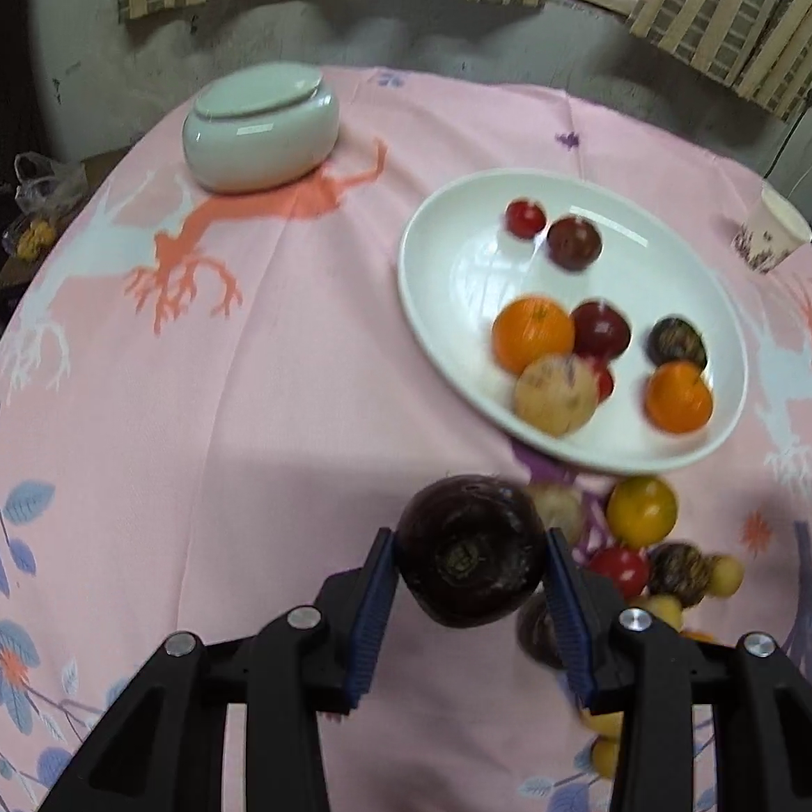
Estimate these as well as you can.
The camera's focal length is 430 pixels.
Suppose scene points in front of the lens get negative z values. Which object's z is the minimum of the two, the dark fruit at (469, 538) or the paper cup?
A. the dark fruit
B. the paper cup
B.
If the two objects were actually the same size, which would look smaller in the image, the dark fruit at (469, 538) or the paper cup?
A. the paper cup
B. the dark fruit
A.
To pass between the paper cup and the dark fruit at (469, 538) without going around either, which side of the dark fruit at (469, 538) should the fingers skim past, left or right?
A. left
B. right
B.
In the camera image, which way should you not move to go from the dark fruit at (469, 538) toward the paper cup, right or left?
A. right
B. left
B.
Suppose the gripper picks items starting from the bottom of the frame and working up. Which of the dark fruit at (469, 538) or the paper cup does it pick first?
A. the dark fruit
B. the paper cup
A.
